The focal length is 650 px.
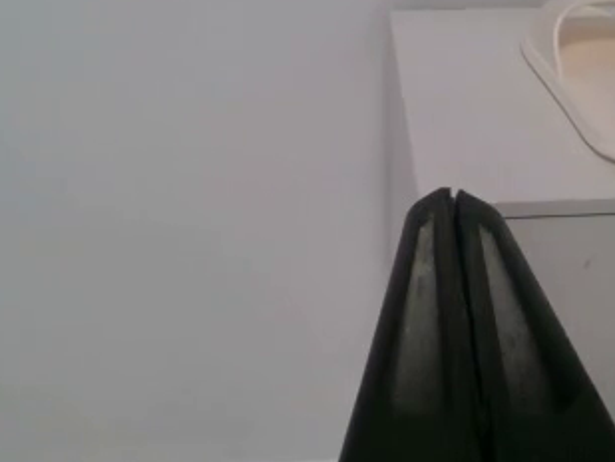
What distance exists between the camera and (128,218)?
63.4 centimetres

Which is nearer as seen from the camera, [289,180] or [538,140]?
[538,140]

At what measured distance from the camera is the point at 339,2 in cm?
51.1

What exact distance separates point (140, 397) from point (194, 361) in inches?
3.56

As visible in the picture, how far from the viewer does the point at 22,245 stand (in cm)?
65.7

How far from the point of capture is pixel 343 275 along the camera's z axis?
66.7 centimetres

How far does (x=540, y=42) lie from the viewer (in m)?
0.399

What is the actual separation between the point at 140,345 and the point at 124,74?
313 millimetres

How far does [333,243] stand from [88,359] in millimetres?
312

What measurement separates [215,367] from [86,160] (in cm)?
27.9

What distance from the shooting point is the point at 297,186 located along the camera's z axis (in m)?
0.606

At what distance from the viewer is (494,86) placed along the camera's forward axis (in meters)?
0.384

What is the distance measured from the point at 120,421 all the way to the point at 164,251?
0.275 meters

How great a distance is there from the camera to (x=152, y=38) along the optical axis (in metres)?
0.533

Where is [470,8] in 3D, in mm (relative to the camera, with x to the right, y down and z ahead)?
(126, -171, 491)

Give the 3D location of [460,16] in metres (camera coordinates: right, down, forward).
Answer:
(0.116, -0.161, 0.479)

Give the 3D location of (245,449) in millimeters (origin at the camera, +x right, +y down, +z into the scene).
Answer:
(-76, 281, 848)

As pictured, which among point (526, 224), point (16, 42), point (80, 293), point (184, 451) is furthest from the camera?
point (184, 451)

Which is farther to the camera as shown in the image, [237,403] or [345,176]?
[237,403]

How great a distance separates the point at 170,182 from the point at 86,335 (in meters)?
0.223

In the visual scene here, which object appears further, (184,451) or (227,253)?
(184,451)

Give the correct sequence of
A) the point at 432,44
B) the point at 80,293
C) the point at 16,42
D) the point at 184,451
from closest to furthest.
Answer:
the point at 432,44 → the point at 16,42 → the point at 80,293 → the point at 184,451

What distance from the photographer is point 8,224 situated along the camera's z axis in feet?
2.111
